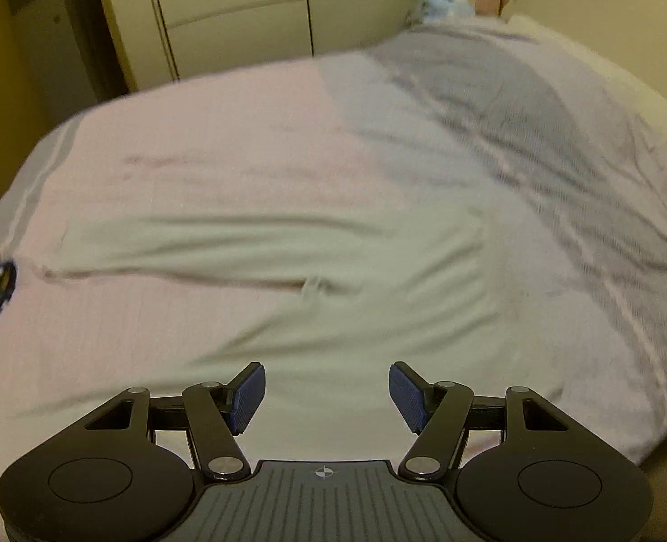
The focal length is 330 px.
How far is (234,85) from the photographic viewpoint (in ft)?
2.534

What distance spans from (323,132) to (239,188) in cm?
20.7

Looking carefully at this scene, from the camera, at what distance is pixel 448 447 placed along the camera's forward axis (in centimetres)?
6.1

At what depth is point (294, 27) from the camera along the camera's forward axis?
1456 mm

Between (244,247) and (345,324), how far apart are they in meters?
0.187

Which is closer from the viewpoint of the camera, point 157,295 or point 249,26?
point 157,295

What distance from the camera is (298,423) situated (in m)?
0.310

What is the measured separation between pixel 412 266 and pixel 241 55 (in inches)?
69.12

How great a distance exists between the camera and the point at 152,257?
45.8 cm

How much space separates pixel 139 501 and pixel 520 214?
1.836 feet

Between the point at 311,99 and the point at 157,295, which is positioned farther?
the point at 311,99

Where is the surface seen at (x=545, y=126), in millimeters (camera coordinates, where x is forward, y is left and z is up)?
(598, -487, 333)

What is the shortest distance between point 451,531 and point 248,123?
73.7cm

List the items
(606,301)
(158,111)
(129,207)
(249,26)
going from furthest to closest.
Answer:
(249,26) > (158,111) > (129,207) > (606,301)

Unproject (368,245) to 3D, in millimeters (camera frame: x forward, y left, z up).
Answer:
(439, -46, 34)

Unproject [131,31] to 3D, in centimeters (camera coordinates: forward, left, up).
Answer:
(123.1, 109.5, 135.1)

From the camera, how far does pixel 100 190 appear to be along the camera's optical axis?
574 mm

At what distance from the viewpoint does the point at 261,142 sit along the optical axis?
607 millimetres

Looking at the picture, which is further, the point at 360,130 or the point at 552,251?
the point at 360,130

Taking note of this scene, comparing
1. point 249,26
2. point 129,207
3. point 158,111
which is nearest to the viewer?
point 129,207

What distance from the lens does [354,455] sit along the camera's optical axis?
0.288 meters

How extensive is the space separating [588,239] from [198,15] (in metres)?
1.935

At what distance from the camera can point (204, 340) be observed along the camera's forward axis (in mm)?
366
